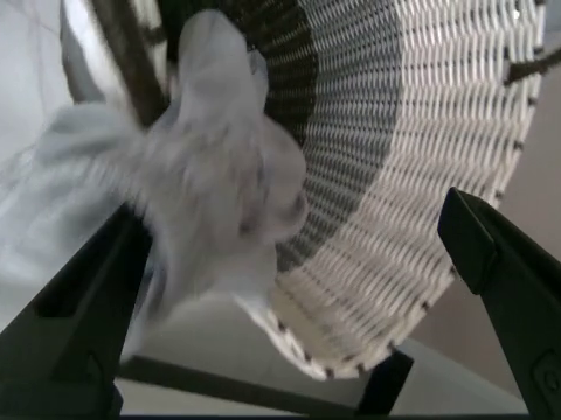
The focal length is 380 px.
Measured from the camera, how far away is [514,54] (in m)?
0.323

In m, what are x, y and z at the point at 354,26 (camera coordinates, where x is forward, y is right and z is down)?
(0.445, 0.087, -0.217)

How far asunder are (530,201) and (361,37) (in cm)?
57.1

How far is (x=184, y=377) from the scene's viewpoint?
737mm

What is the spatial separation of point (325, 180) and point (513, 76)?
9.17 inches

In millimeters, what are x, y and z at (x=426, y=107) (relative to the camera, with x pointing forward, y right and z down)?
(401, 153, -108)

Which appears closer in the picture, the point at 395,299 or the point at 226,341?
the point at 395,299

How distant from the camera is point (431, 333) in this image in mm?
804

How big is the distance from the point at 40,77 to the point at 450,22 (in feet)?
1.679

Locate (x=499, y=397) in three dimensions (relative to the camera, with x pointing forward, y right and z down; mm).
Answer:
(688, 397, 341)

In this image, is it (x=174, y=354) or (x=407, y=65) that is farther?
(x=174, y=354)

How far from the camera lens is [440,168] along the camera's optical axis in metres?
0.383

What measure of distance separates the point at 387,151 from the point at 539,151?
22.47 inches

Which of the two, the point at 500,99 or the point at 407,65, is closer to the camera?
the point at 500,99

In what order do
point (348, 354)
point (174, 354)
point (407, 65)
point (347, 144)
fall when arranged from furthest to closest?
point (174, 354) → point (347, 144) → point (407, 65) → point (348, 354)

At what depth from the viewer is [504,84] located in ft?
1.101

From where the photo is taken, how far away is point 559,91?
2.742 ft

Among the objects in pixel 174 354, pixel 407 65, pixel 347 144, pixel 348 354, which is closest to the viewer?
pixel 348 354

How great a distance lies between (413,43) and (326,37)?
126mm

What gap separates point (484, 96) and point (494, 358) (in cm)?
57.2

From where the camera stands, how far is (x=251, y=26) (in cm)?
52.2

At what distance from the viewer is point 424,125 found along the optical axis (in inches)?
15.88

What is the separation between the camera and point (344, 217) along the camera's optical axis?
44.7 centimetres
